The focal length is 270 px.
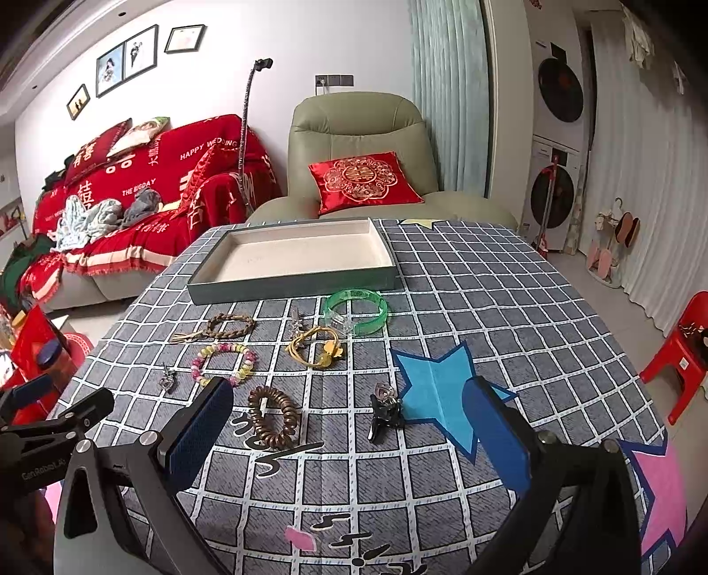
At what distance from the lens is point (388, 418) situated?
0.202m

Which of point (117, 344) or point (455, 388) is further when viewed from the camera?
point (117, 344)

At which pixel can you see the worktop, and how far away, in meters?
(509, 288), 0.361 meters

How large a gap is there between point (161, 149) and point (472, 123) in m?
1.819

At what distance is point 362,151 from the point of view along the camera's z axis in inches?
47.97

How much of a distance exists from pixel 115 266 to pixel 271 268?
3.844 ft

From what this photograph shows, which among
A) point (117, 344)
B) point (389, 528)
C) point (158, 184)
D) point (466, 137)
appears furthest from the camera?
point (158, 184)

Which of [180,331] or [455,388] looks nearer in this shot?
[455,388]

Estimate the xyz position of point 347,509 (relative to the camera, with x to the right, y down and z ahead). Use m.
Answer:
(0.001, 0.143, 0.148)

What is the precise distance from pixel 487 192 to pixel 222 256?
1.266m

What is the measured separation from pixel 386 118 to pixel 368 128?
126 mm

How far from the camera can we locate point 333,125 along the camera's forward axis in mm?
1194

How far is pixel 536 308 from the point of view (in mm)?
318

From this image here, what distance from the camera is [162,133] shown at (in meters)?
1.241

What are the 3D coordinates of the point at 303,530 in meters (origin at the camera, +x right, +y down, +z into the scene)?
(-0.029, 0.155, 0.134)

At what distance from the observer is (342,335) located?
296 millimetres

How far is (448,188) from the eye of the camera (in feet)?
4.304

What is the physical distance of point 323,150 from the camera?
121.4 centimetres
